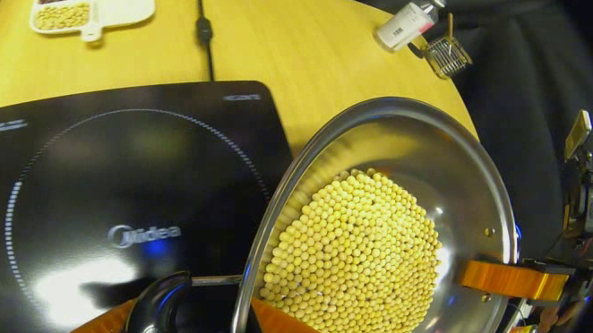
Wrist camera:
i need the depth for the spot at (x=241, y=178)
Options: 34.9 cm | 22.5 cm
22.5 cm
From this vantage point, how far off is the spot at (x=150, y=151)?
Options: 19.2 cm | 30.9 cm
19.2 cm
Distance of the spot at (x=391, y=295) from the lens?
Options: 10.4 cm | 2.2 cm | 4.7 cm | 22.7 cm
22.7 cm
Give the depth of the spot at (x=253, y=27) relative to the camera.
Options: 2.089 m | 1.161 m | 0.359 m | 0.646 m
0.359 m
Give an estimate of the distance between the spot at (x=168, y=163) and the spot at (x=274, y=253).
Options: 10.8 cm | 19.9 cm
10.8 cm
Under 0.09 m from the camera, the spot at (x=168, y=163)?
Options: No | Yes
No
